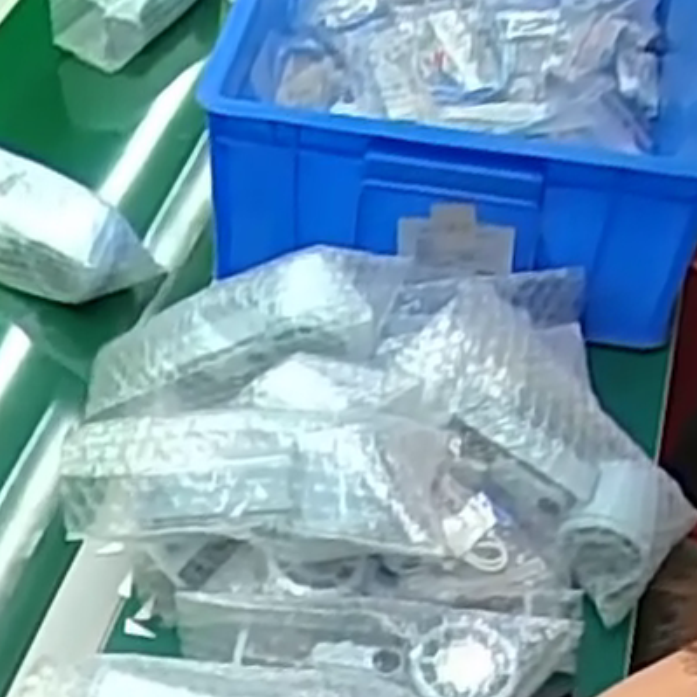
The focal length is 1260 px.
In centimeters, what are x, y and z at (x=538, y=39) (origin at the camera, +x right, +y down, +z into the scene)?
(14.4, -23.4, 99.9)

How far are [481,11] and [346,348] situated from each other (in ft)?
1.236

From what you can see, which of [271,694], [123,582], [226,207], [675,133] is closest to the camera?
[271,694]

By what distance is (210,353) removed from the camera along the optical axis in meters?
0.799

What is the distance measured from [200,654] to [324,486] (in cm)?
12.0

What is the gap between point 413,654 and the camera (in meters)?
0.651

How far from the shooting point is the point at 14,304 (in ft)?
3.126

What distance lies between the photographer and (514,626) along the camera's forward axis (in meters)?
0.658

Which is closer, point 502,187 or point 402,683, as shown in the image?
point 402,683

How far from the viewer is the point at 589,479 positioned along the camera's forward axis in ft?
2.433

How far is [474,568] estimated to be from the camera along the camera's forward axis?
706 millimetres

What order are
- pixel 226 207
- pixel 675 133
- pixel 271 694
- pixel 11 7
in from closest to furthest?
pixel 271 694 → pixel 226 207 → pixel 675 133 → pixel 11 7

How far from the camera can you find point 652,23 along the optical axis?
1083mm

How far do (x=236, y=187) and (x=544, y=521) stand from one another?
1.044 feet

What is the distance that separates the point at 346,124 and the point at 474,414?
20.2 centimetres

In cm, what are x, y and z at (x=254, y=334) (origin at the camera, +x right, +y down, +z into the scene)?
(-5.9, -0.8, 78.8)

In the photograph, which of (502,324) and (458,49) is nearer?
(502,324)

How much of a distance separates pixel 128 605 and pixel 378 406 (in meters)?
0.197

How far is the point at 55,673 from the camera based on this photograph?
63.5cm

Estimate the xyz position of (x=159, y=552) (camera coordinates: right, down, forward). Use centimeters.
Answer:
(-11.1, 12.0, 72.7)

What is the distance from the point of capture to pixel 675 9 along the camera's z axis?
3.437ft

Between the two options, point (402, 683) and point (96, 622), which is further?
point (96, 622)

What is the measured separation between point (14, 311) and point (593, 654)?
509mm
